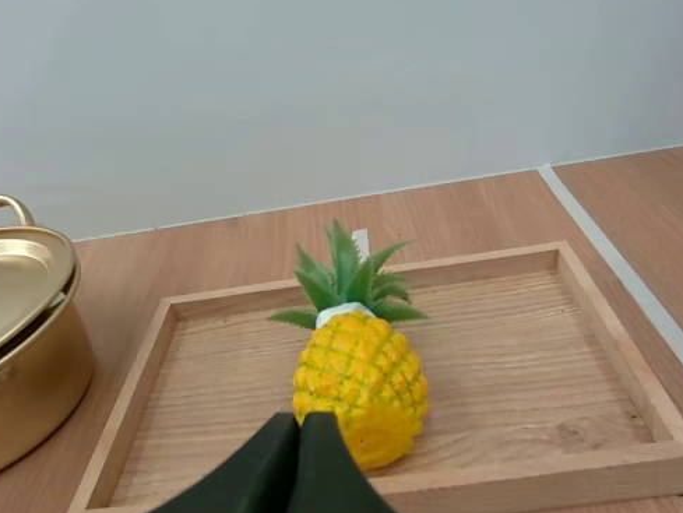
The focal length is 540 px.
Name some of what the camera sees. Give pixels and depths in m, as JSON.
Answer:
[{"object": "tray", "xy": [528, 480], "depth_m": 0.206}, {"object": "pineapple", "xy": [358, 372], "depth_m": 0.209}]

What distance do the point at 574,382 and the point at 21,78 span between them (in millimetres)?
437

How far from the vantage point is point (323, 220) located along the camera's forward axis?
1.507 feet

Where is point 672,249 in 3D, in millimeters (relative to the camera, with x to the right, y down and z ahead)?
(216, -5, 343)

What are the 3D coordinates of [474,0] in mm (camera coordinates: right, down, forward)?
(95, -183, 394)

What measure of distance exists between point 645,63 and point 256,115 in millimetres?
309

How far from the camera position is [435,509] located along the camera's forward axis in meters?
0.21

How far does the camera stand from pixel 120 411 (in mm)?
275

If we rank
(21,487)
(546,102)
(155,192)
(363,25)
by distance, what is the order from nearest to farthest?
(21,487) < (363,25) < (546,102) < (155,192)

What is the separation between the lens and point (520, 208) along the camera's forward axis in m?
0.42

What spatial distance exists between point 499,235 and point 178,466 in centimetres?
26.3

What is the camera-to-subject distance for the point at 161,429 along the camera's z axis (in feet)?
0.92

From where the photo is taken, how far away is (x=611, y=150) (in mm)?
462

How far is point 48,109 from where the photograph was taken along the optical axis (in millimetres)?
437

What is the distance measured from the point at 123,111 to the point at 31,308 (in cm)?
21.4

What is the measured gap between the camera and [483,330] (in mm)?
299

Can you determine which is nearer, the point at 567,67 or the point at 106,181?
the point at 567,67

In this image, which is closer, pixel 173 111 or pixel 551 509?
pixel 551 509
